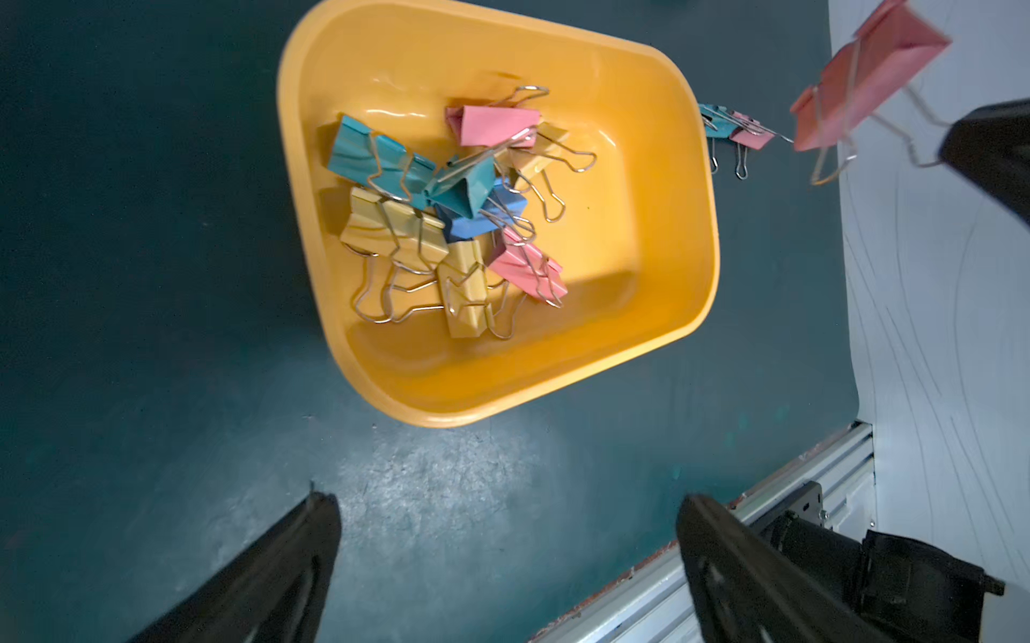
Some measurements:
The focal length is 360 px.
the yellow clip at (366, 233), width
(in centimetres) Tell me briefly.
I'd estimate 2.6 centimeters.
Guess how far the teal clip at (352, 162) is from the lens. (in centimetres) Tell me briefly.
Around 17.2 centimeters.
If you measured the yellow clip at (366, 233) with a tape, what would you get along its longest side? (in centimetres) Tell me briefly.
Approximately 4.8 centimeters.
